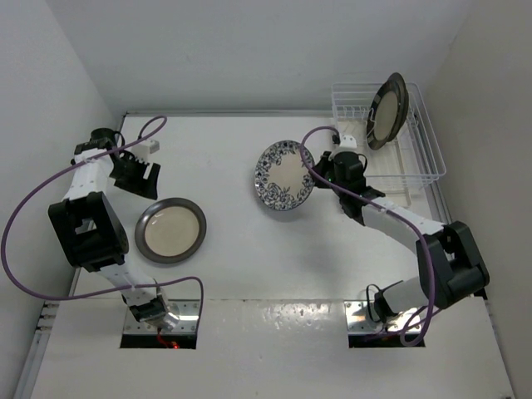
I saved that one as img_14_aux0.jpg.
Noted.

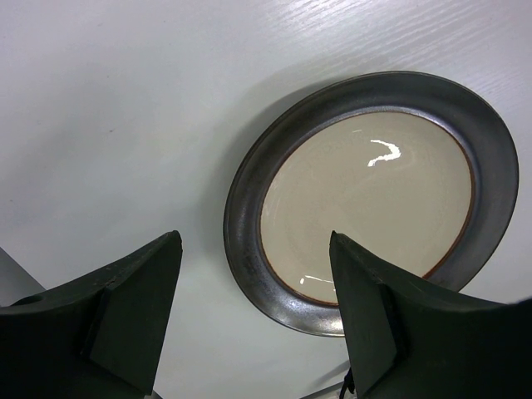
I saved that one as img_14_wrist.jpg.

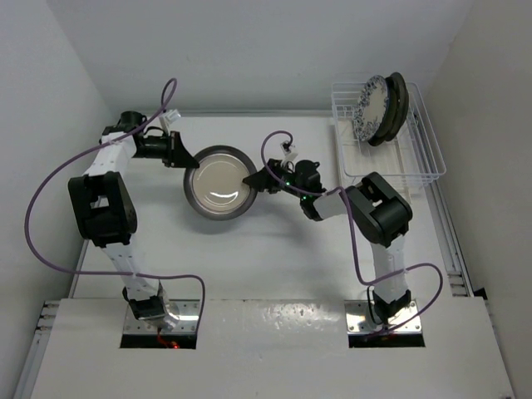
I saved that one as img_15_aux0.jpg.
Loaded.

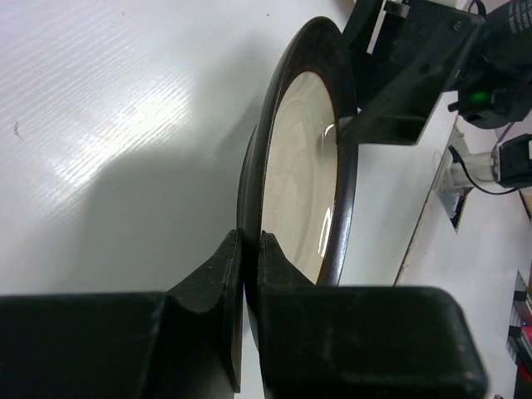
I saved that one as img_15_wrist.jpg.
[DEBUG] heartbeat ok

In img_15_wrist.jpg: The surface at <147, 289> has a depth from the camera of 27 cm.
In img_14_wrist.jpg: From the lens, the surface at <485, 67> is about 23 cm away.
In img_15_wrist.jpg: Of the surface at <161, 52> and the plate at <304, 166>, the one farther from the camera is the surface at <161, 52>.
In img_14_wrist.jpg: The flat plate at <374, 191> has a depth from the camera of 25 cm.
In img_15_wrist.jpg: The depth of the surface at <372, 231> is 48 cm.
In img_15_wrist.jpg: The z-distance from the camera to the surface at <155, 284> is 28 cm.
